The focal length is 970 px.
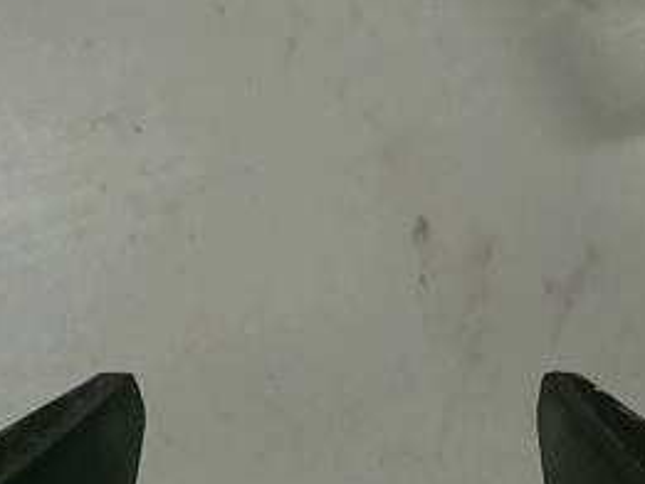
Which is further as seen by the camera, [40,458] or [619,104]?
[619,104]

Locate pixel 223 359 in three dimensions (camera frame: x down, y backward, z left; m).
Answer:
(0.033, -0.267, 0.027)

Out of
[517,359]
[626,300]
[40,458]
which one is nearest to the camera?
[40,458]

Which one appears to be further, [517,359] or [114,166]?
[517,359]

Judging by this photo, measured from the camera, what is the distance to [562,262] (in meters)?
0.378

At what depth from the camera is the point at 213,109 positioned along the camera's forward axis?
28.8 centimetres

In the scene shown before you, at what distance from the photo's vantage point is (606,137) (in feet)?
1.385

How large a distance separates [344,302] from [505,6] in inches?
6.53

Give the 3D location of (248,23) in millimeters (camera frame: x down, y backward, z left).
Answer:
(-68, -306, 23)

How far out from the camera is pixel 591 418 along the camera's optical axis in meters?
0.117

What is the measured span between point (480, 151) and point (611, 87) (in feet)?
0.356

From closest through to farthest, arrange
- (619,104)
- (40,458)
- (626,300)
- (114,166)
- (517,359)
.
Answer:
1. (40,458)
2. (114,166)
3. (517,359)
4. (626,300)
5. (619,104)

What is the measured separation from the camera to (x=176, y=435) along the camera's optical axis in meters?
0.252

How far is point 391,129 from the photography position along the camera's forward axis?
33.5 centimetres

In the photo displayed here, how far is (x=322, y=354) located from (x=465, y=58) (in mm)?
144

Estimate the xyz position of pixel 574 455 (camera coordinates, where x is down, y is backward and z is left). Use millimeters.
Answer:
(28, -122, -33)

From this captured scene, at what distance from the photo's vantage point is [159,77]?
0.278 metres

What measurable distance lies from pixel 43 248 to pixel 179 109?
0.061m

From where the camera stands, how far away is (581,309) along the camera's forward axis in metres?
0.379

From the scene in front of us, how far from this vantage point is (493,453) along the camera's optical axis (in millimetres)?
326

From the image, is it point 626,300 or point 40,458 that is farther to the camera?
point 626,300

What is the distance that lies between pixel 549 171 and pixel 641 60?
0.110 m

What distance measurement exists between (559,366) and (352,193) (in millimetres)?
112
